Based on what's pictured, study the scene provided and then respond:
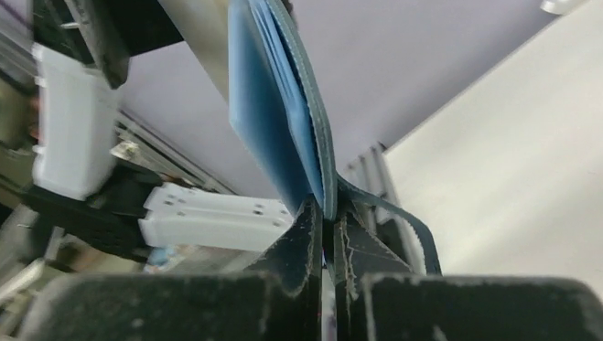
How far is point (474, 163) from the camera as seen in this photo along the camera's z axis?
537 mm

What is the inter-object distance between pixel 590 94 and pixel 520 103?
94mm

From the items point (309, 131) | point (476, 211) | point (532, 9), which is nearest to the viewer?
point (309, 131)

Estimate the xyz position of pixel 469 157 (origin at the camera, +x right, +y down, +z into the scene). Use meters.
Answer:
(0.243, -0.018, 0.550)

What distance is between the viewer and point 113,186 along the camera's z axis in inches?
18.37

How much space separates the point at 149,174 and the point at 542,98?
20.57 inches

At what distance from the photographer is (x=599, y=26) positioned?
50.5cm

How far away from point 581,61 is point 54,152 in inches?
24.98

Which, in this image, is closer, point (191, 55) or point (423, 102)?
point (191, 55)

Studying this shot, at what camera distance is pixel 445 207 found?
1.739 feet

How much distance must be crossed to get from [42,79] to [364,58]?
0.47 m

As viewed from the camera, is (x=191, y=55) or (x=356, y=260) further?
(x=191, y=55)

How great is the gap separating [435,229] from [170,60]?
0.50 m

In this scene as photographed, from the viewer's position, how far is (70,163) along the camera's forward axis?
410mm

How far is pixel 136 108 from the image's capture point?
727mm

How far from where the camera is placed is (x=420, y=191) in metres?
0.59

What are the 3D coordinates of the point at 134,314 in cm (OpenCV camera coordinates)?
(-1.4, 1.2, 3.4)

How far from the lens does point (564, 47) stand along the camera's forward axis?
0.54m

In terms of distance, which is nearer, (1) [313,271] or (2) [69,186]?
(1) [313,271]

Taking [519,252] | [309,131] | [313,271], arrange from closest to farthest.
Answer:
[313,271], [309,131], [519,252]

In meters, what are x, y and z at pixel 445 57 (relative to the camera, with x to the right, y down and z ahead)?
(0.251, -0.198, 0.665)

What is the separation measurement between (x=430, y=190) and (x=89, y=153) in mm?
436

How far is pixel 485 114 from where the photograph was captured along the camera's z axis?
57.9 cm
